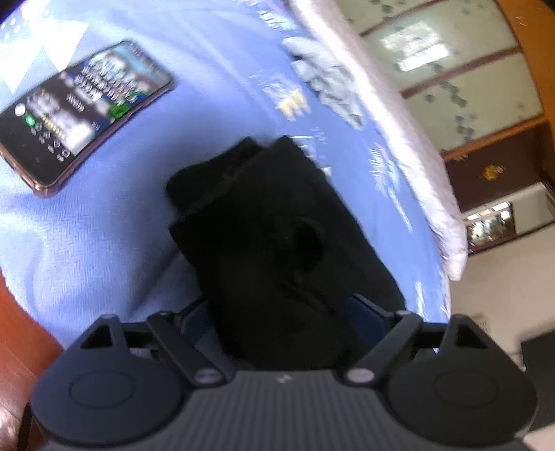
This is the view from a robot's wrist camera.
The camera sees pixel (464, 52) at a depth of 138.3 cm.
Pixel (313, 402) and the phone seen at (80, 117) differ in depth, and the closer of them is pixel (313, 402).
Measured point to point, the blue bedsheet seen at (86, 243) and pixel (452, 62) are 261.6 cm apart.
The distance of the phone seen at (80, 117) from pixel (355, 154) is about 52.7 cm.
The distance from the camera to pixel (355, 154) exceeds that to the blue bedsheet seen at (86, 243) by 42.5 cm.
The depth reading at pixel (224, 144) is 23.0 cm.
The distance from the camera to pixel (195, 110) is 21.3 cm.
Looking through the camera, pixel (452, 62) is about 150.7 cm away.
